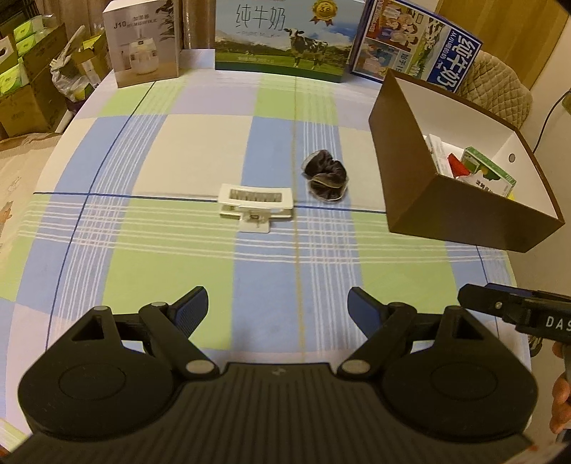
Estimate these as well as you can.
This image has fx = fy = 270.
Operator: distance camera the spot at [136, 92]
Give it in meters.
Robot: 0.422 metres from the camera.
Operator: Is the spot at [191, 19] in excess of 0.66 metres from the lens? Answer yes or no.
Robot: No
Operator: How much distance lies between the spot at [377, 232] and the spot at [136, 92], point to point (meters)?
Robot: Best guess: 0.500 metres.
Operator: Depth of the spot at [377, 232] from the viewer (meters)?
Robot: Around 0.332 metres.
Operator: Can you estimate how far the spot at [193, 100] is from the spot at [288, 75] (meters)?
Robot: About 0.214 metres apart.
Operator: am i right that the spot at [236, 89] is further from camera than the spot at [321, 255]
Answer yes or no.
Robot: Yes
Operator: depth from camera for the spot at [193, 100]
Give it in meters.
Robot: It's about 0.422 metres away.
